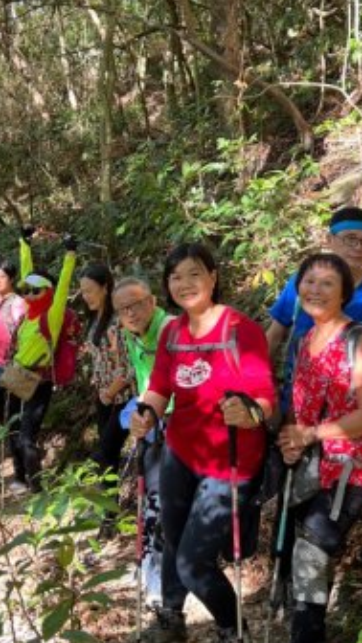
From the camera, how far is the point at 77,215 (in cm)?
1066

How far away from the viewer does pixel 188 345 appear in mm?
3294

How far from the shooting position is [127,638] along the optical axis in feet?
13.4

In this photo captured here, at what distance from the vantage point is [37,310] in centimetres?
585

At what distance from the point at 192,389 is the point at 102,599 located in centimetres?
111

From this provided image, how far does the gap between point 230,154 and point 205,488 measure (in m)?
5.17

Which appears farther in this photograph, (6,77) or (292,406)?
(6,77)

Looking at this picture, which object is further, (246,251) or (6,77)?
(6,77)

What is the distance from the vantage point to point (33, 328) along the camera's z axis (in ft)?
17.5

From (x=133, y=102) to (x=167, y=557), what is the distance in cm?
1635

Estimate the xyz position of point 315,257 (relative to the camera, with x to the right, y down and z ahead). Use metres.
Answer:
(0.53, -0.26, 3.04)

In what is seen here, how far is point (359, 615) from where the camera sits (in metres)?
3.57

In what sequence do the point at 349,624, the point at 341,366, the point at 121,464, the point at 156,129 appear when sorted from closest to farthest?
the point at 341,366 < the point at 349,624 < the point at 121,464 < the point at 156,129

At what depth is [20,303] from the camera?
5.93 meters

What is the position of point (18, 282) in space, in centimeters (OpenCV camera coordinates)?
(-145, -35, 673)

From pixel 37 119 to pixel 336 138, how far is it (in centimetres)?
879

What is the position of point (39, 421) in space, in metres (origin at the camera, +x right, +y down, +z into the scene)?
(-1.06, 0.74, 5.71)

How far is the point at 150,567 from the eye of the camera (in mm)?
4171

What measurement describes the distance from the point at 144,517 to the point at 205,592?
0.82 metres

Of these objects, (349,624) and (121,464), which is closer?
(349,624)

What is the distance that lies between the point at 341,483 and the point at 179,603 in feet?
4.00

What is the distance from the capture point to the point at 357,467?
2.97m

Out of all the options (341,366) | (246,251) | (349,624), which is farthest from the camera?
(246,251)
